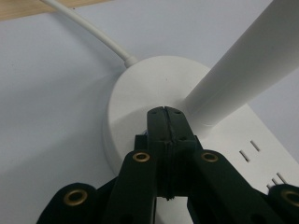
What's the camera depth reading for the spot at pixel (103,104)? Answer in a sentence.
From the viewpoint of this photo, the spot at pixel (103,104) is 14.5 centimetres away.
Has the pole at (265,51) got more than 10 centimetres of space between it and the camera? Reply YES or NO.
NO
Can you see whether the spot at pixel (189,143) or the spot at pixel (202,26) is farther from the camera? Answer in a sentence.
Comparing the spot at pixel (202,26) and the spot at pixel (189,143), the more distant object is the spot at pixel (202,26).
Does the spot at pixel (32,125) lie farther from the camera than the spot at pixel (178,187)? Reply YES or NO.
YES
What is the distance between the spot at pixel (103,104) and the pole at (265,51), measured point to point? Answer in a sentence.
The straight-line distance between the spot at pixel (103,104) and the pole at (265,51) is 10.7 centimetres.
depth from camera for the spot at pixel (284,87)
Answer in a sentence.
Seen from the camera, the spot at pixel (284,87) lies at a depth of 22.2 centimetres.
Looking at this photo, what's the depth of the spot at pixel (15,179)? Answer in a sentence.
The camera is separated from the spot at pixel (15,179) by 10.8 centimetres.
